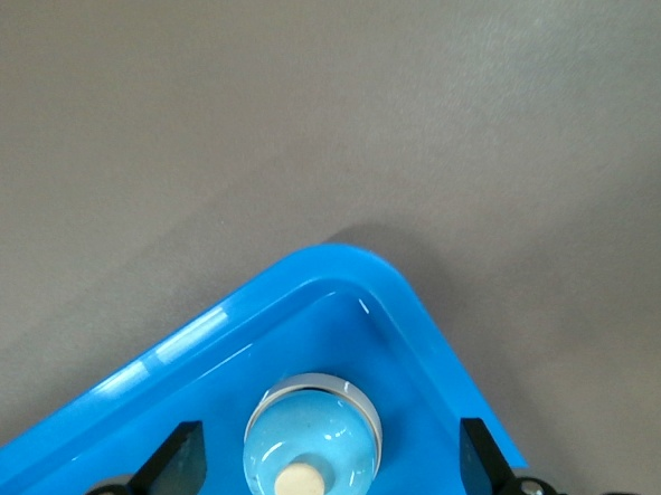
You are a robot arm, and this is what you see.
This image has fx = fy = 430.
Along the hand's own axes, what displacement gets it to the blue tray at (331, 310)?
0.2cm to the left, then 3.6cm up, then 4.3cm forward
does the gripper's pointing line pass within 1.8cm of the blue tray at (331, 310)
no
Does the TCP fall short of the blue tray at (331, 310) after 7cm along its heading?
no
